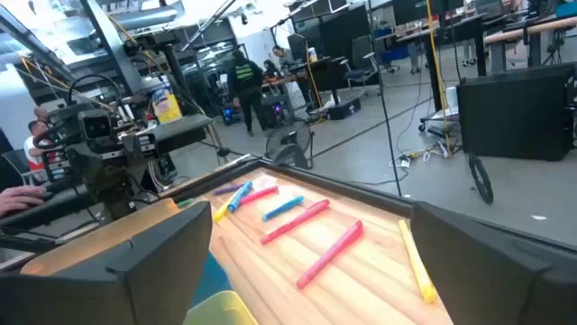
Looking down from my wrist, is the red marker at (353,233) off to my left? Return a boolean.
=> false
Find: distance between gripper tips and the blue marker at (287,206). Tell me briefly.
=> My estimate: 0.437 m.
How far forward along the tool axis does the red marker at (353,233) sit relative to the gripper's fingertips? Tell me briefly.
=> 0.250 m or so.
How far should the fingers shift up or down, in the wrist frame, to be in line with the red marker at (353,233)? Tell me briefly.
=> 0.176 m down relative to the gripper axis.
